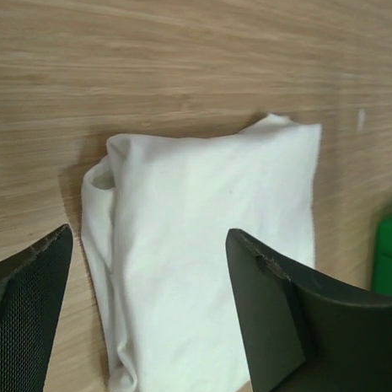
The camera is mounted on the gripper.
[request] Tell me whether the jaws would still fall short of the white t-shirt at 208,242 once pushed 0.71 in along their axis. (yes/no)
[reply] Yes
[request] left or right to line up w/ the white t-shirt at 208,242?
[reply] Right
